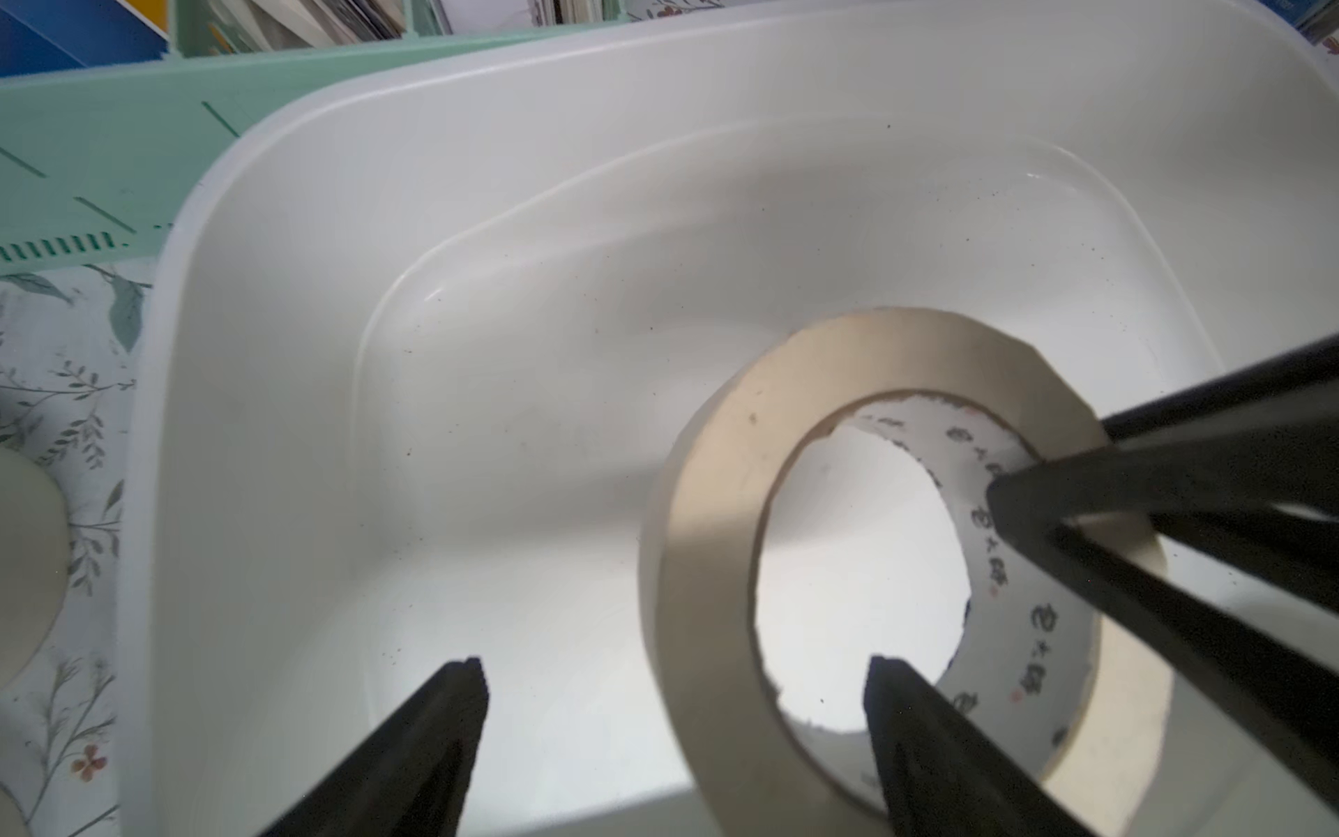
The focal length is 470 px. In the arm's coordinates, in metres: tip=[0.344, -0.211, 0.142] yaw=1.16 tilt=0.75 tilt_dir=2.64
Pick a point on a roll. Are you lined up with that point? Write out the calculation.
Roll: at (1062, 687)
Going straight down, the gripper lands at: (667, 676)
Offset right in the picture ~ 0.100 m
Offset up in the picture ~ -0.007 m
Picture right, in the arm's axes = (cos(yaw), sin(yaw)) = (cos(1.16), sin(1.16)) = (0.399, 0.917)
Picture up, in the arm's axes = (-sin(yaw), cos(yaw)) = (-0.917, 0.399)
Move = offset right * picture right + offset up * picture up = 0.100 * (0.399, 0.917) + (-0.007) * (-0.917, 0.399) = (0.046, 0.089) m
New position = tip + move = (0.344, -0.211) + (0.046, 0.089) = (0.390, -0.122) m
Distance to move = sqrt(0.046**2 + 0.089**2) = 0.100 m
Lined up (within 0.02 m)? 0.100 >= 0.02, so no
